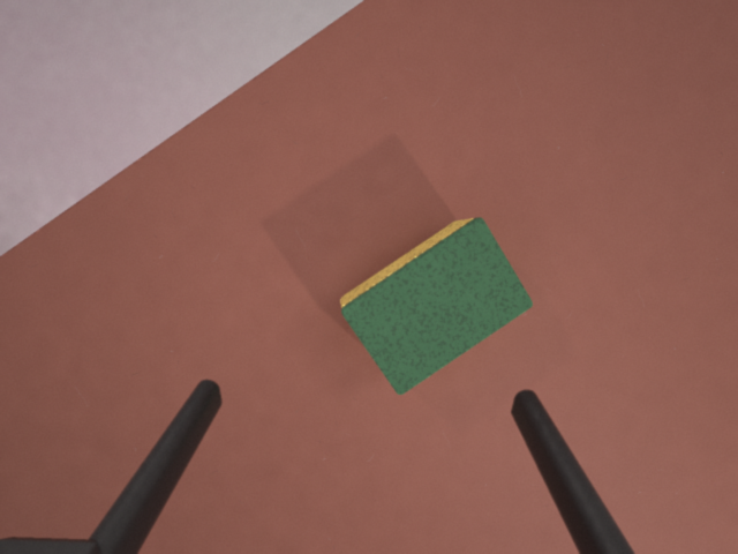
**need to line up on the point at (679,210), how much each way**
0.204m right, 0.028m up

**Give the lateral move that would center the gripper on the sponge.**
0.034m right

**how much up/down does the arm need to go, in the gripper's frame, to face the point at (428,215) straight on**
0.028m up

